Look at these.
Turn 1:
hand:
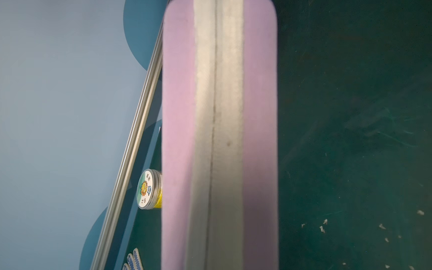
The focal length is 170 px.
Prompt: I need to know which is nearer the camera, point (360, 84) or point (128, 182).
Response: Point (360, 84), it seems.

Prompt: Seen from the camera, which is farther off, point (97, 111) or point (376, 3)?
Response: Point (97, 111) is further.

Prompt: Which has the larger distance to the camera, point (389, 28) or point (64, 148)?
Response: Point (64, 148) sits farther back.

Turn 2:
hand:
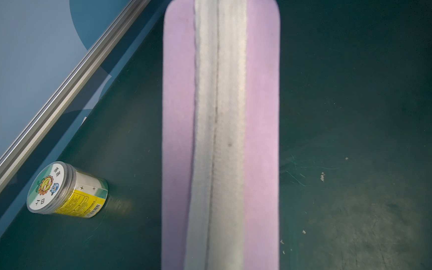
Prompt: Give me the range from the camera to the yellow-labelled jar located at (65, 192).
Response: Around 0.249 meters.

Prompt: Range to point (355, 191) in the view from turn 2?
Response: Estimated at 0.216 meters.

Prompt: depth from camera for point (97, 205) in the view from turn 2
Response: It's roughly 0.296 meters from the lens.

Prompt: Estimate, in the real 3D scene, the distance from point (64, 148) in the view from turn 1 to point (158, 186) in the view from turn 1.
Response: That's roughly 0.277 meters.

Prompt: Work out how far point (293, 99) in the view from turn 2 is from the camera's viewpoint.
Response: Depth: 0.305 meters.

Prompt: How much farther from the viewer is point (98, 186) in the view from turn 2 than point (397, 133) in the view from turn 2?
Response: About 0.064 meters.

